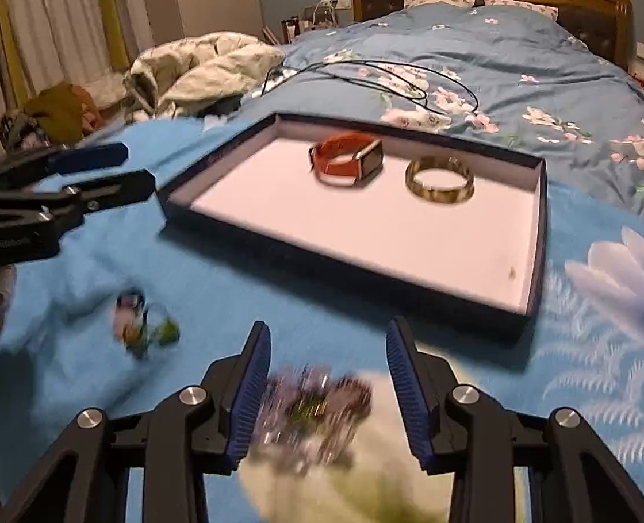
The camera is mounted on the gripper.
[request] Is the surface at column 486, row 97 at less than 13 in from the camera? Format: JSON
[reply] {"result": false}
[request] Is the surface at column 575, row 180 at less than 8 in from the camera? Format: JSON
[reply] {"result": false}
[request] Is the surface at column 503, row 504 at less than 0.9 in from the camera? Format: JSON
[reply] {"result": false}
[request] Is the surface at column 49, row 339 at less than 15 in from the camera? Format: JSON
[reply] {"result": true}
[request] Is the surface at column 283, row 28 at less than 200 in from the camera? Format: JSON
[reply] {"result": true}
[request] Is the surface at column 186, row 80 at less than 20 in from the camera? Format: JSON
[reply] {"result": false}
